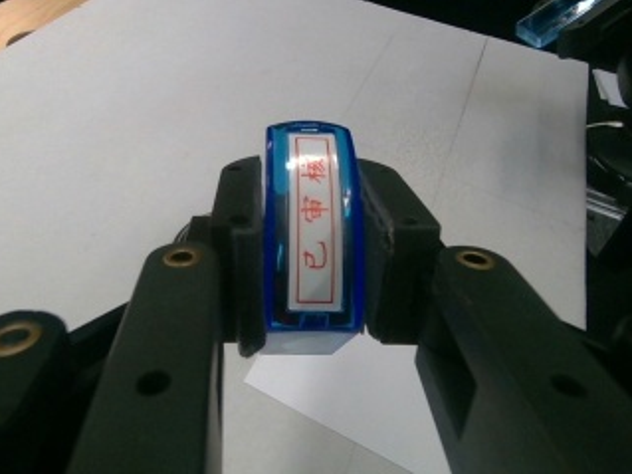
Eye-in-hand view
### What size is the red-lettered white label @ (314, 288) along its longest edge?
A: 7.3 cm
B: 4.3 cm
B: 4.3 cm

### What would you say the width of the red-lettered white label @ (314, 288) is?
1.2 cm

